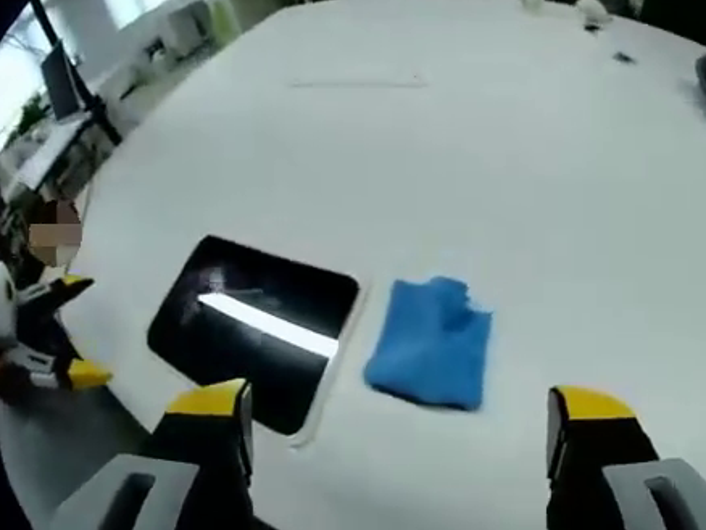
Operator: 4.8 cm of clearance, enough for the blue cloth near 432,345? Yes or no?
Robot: No
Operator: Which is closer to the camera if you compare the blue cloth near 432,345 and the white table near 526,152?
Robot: The blue cloth
